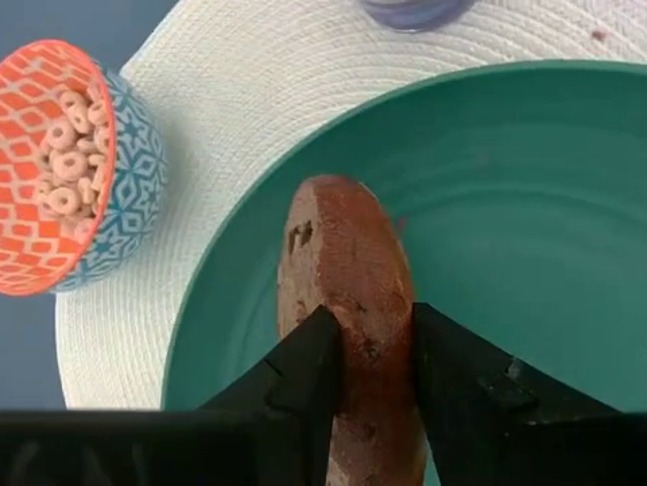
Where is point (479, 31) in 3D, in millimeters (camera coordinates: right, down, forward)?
(64, -86, 176)

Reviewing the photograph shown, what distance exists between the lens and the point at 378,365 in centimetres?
9.3

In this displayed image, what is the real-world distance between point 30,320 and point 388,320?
0.279 m

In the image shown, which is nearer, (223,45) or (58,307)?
(223,45)

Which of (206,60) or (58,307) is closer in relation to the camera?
(206,60)

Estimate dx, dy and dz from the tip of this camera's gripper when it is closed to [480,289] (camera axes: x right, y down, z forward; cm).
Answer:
(4.7, -0.1, 5.2)

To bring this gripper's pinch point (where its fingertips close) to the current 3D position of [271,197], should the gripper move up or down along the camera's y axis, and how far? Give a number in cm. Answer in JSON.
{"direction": "up", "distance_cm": 3.6}

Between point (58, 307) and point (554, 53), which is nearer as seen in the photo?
point (554, 53)

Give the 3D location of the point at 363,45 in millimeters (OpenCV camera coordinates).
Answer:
(18, -90, 197)

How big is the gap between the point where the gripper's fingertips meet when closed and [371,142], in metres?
0.075

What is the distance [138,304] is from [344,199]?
17.2 centimetres

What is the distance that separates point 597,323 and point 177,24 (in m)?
0.249

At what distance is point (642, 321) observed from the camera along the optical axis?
0.136 metres

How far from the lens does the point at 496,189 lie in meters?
0.157

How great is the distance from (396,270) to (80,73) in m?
0.201

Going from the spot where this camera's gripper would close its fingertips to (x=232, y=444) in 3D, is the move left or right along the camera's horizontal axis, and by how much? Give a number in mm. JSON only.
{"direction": "left", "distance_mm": 19}

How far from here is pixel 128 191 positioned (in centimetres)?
18.4

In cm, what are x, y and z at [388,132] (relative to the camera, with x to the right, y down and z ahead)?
(2.4, -4.0, 15.6)

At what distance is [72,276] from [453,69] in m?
0.184

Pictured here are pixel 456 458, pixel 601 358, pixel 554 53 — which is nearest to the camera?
pixel 456 458

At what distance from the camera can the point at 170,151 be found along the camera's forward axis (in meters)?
0.238

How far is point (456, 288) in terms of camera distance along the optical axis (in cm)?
16.4

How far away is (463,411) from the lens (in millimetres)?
71

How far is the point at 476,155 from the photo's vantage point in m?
0.154

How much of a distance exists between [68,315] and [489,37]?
0.269 meters

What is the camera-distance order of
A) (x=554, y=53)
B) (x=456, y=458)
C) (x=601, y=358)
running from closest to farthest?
(x=456, y=458) → (x=601, y=358) → (x=554, y=53)

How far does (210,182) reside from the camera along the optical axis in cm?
22.7
